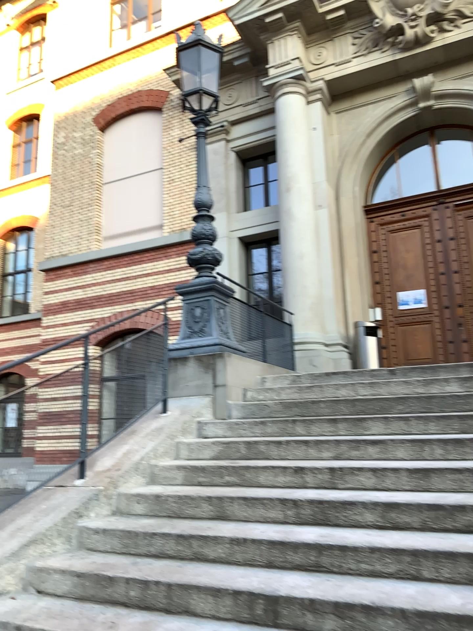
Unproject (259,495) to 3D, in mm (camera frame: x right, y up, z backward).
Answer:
(135, -1087, -3057)

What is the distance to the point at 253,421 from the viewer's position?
163 inches

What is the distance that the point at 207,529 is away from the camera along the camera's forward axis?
281 cm

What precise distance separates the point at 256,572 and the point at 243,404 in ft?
7.05

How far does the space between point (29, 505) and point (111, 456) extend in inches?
27.0

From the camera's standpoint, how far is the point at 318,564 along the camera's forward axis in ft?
7.85

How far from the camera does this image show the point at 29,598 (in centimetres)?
253

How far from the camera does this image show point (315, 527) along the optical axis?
107 inches

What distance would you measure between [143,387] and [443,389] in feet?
7.62

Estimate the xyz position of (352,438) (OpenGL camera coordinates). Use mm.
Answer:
(783, -871, -3518)

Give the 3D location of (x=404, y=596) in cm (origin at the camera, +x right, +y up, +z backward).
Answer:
(67, -114, -208)

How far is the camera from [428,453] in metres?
3.17

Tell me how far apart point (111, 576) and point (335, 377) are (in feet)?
9.75

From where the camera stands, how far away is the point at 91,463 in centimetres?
360

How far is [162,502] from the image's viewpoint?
322cm

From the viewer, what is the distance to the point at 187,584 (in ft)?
7.85

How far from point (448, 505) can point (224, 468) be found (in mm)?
1427
